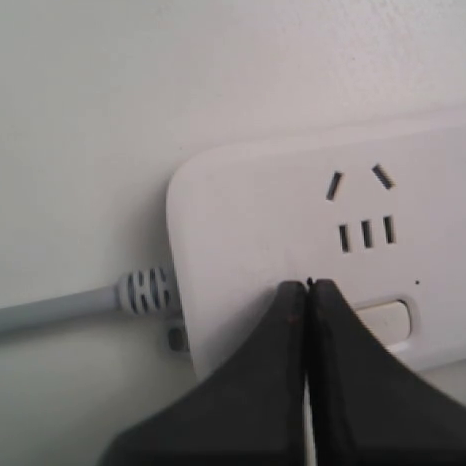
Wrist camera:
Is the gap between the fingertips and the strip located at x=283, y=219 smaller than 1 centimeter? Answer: no
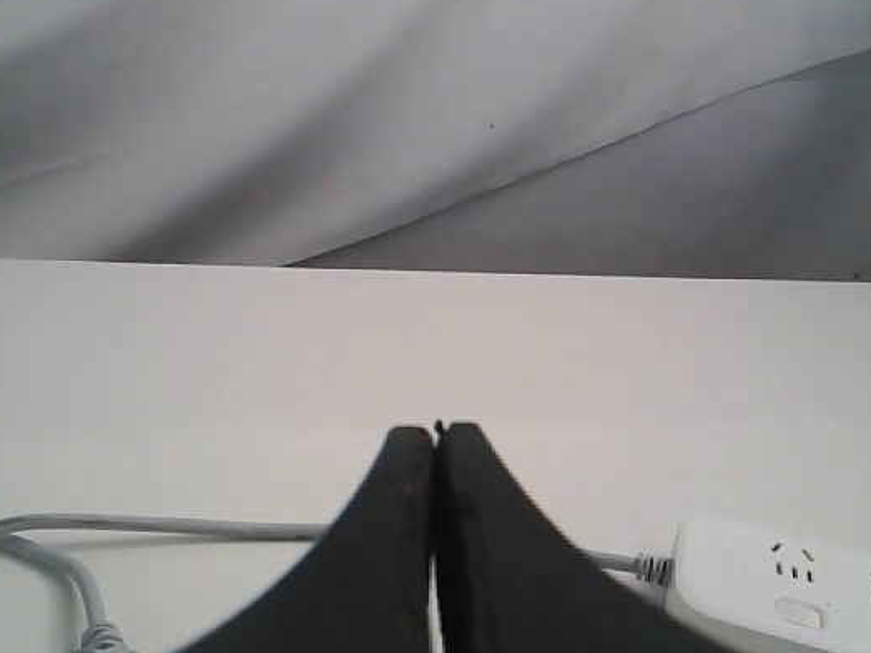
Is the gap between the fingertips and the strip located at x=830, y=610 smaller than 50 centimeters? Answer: yes
